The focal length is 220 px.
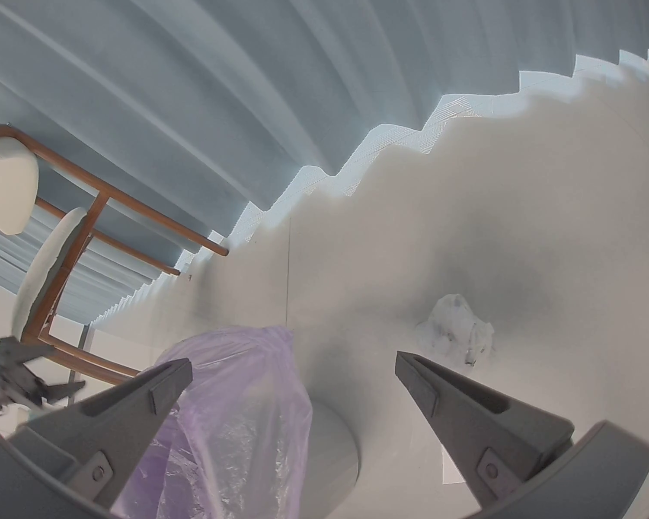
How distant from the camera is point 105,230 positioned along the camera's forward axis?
1.857ft

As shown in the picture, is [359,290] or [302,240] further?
[302,240]

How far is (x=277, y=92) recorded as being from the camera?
0.320m

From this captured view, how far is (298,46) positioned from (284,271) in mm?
454

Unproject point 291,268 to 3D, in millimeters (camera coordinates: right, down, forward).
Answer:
(-73, 19, 489)

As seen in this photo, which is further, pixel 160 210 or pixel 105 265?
pixel 105 265

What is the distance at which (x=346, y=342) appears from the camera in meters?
0.348

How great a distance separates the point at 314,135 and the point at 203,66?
0.273m

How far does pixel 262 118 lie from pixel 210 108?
11.9cm

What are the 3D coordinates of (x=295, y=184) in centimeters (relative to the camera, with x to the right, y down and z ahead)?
(-7.6, -20.7, 59.4)

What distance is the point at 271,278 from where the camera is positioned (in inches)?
20.10

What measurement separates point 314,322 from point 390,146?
430 millimetres

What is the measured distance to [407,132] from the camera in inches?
19.01

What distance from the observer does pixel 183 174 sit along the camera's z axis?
493 mm

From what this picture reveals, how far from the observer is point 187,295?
2.290 ft

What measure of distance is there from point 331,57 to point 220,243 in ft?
1.967

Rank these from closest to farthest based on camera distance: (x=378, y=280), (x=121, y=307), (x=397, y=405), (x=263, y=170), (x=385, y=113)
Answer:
(x=397, y=405), (x=378, y=280), (x=385, y=113), (x=263, y=170), (x=121, y=307)

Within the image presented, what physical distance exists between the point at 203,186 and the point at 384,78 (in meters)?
0.509

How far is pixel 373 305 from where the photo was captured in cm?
35.3

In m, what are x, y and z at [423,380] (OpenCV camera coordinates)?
(0.039, 0.046, 0.078)

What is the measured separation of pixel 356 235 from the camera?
1.422ft

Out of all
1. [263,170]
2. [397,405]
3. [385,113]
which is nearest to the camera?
[397,405]
